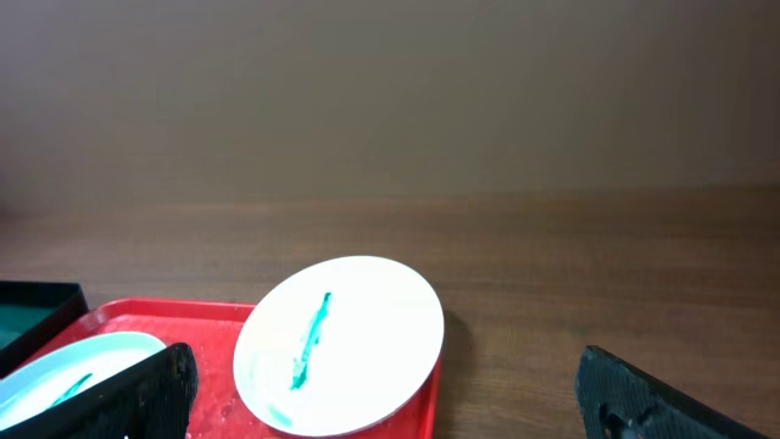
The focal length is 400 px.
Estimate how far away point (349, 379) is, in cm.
32.3
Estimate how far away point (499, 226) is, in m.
0.526
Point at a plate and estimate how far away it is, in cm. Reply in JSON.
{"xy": [343, 335], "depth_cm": 36.1}
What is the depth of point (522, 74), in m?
0.527
